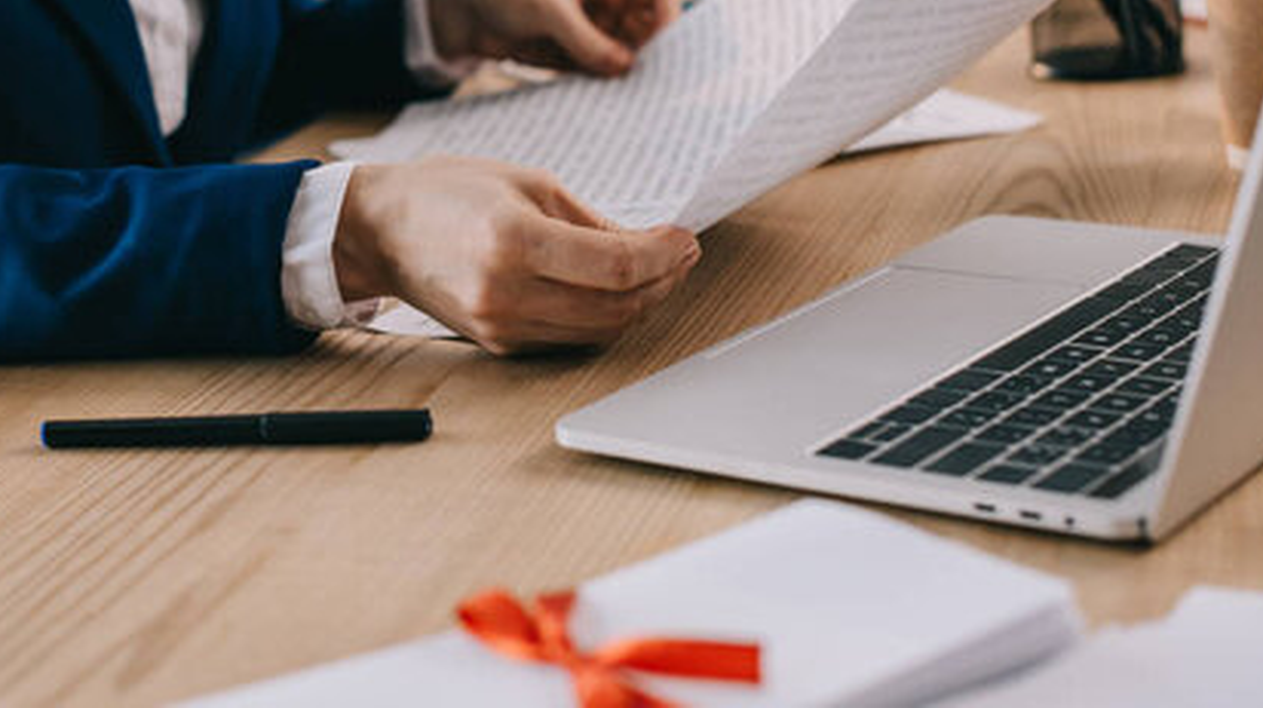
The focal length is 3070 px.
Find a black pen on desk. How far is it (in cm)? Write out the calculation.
Position in the image: (240, 430)
Edge pixels: (41, 433), (430, 424)
Span in pixels = √((430 − 41)² + (433 − 424)²) = 389 px
Physical span ≈ 15.8 cm
Depth = focal length × physical span ÷ span in pixels = 3070 × 15.8 ÷ 389 = 124.7 cm
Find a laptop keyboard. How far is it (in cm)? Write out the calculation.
Position in the image: (1059, 393)
Edge pixels: (820, 455), (1200, 323)
Span in pixels = √((1200 − 820)² + (455 − 323)²) = 402 px
Physical span ≈ 15.6 cm
Depth = focal length × physical span ÷ span in pixels = 3070 × 15.6 ÷ 402 = 119.1 cm
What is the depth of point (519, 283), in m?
1.286
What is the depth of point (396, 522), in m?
1.168
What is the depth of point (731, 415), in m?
1.212
